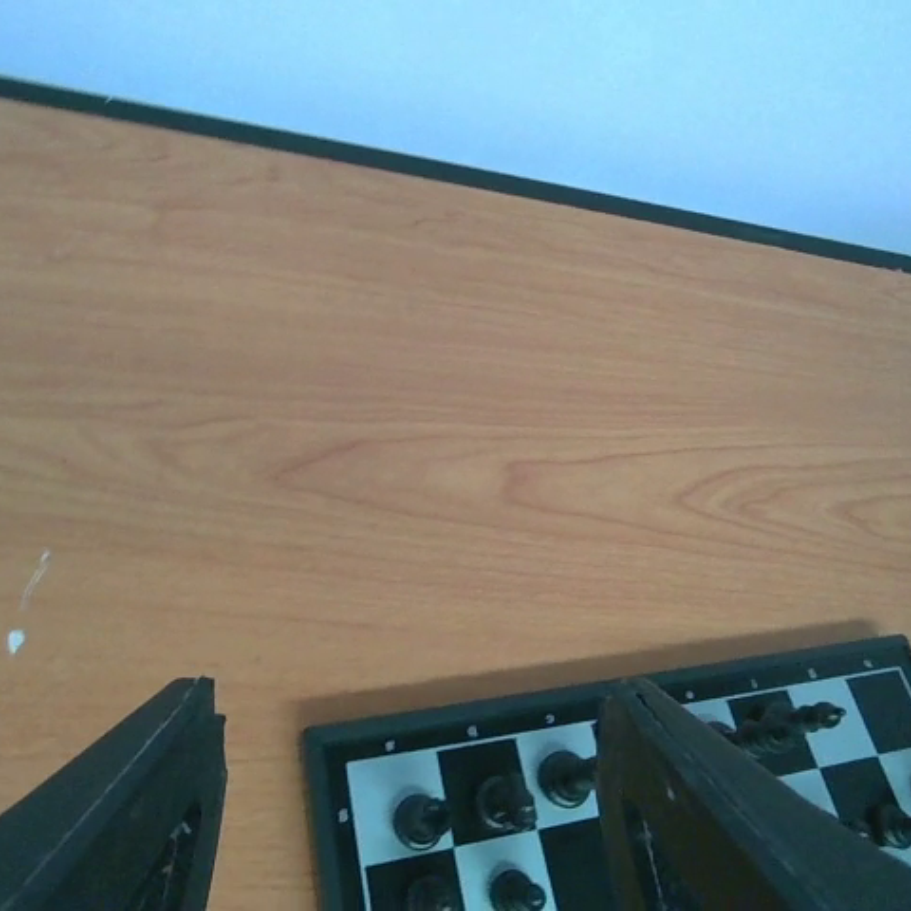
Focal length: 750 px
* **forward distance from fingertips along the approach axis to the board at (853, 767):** 0.15 meters
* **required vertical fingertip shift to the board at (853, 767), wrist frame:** 0.17 meters down
